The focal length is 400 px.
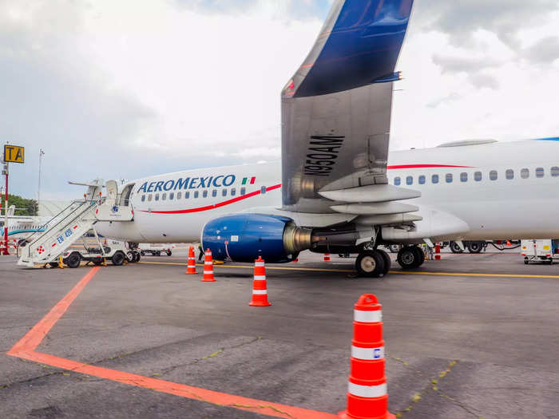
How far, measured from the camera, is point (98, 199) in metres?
17.4

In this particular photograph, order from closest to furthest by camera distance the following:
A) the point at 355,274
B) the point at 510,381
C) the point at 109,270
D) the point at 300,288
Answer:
the point at 510,381 → the point at 300,288 → the point at 355,274 → the point at 109,270

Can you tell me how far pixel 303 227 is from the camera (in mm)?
11148

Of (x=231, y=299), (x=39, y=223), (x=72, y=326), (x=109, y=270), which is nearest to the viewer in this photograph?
(x=72, y=326)

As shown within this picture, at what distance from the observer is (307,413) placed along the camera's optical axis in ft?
8.96

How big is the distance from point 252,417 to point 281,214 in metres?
9.04

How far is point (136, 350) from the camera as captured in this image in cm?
429

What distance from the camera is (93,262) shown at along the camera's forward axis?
1795 centimetres

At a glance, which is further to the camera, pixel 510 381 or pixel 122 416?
pixel 510 381

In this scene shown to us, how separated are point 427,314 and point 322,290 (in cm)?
306

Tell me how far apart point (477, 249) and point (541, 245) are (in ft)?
36.6

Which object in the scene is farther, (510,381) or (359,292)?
(359,292)

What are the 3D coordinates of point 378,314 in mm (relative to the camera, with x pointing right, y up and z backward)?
(631, -675, -2568)

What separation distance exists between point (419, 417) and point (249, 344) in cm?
226

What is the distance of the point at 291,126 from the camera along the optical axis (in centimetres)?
701

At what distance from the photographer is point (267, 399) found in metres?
2.98

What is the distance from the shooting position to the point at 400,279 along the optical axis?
10.7 metres

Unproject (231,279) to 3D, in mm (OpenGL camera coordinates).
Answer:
(-1348, -1960, -11195)

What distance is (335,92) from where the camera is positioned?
5.86 m

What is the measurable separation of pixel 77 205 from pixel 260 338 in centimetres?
1594

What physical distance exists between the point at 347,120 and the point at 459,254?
2137 cm

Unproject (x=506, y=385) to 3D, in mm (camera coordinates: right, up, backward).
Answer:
(1830, -1415, -3232)

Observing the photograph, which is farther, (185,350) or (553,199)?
(553,199)
